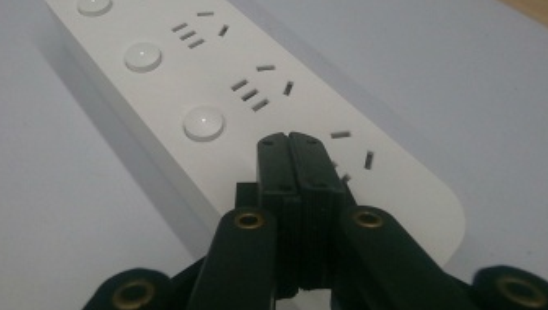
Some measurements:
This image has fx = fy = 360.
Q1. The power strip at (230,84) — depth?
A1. 137 mm

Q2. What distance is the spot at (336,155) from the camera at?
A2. 126 mm

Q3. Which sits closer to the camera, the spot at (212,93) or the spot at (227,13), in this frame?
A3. the spot at (212,93)

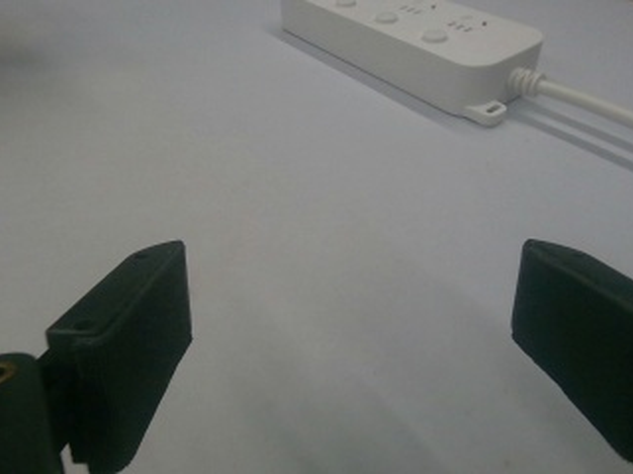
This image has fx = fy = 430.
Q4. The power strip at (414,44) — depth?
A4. 249 mm

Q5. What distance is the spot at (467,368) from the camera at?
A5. 143 mm

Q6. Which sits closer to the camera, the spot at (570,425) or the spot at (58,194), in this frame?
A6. the spot at (570,425)

